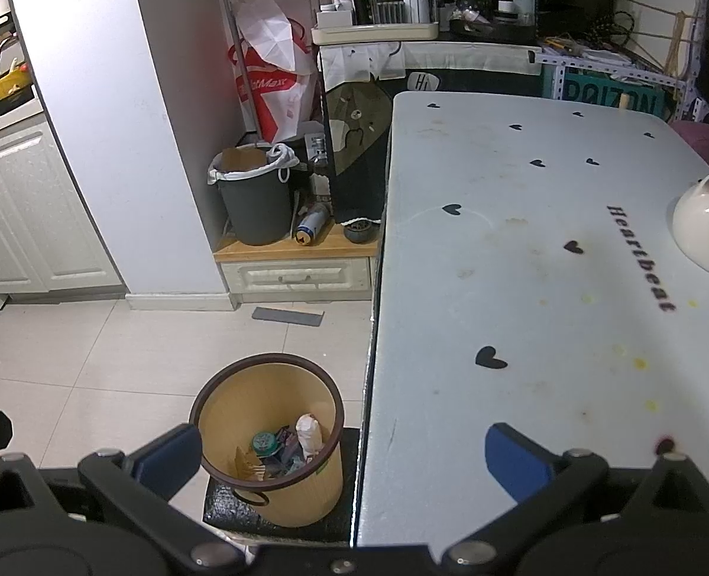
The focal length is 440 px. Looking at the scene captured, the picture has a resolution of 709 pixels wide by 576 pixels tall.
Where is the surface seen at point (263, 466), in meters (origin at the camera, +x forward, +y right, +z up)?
(0.707, -0.158, -0.308)

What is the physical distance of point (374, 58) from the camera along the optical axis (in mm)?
1032

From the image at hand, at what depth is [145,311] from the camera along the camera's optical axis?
1.579 meters

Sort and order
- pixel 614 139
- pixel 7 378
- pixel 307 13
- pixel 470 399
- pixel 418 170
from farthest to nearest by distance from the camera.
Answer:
1. pixel 7 378
2. pixel 307 13
3. pixel 614 139
4. pixel 418 170
5. pixel 470 399

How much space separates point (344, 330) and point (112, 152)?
0.930m

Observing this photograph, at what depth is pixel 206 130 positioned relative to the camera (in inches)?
50.60

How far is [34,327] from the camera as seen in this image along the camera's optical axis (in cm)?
157.6

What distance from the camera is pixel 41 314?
1629mm

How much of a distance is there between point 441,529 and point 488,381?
0.475ft

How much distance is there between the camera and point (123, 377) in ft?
4.435

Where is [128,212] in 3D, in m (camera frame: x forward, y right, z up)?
(1.293, -0.734, 0.257)

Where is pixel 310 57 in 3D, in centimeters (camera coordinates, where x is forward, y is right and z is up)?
(109.4, -11.8, 63.7)

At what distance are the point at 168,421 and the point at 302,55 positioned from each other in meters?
1.134

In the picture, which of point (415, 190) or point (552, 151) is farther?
point (552, 151)

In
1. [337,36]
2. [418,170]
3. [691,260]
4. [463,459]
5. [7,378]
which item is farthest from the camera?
[7,378]

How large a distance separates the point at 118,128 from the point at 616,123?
4.263ft

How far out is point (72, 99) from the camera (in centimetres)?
101.2

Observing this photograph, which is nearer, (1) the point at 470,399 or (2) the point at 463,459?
(2) the point at 463,459

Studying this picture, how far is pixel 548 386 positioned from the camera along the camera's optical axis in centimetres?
36.8

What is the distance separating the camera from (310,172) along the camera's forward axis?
1.393 metres

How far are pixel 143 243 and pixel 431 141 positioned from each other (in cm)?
106.3

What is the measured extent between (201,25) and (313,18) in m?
0.366

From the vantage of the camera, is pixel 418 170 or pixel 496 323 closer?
pixel 496 323
